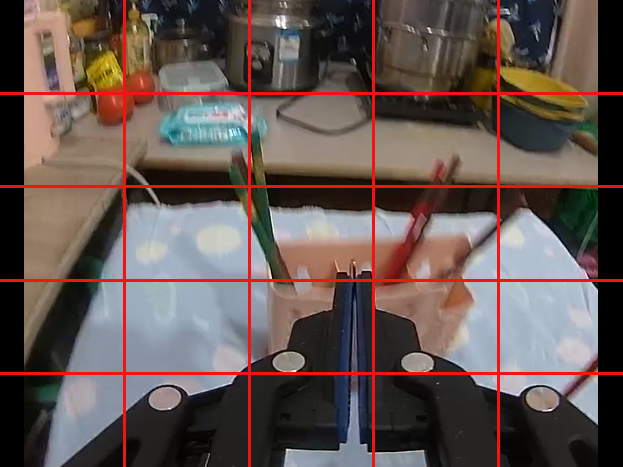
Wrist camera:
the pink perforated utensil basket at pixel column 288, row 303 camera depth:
294 mm
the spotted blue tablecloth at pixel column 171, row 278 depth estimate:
473 mm
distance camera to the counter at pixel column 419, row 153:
753 mm
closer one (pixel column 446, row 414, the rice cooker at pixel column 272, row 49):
Pixel column 446, row 414
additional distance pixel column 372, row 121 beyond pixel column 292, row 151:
138 mm
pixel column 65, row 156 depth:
601 mm
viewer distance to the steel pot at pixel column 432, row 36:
748 mm
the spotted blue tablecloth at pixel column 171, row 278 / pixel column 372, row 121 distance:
580 mm
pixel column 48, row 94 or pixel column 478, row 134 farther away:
Pixel column 478, row 134
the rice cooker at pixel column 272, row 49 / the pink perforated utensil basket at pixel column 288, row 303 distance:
719 mm
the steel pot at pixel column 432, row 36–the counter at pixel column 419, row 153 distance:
264 mm
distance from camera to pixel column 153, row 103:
864 mm
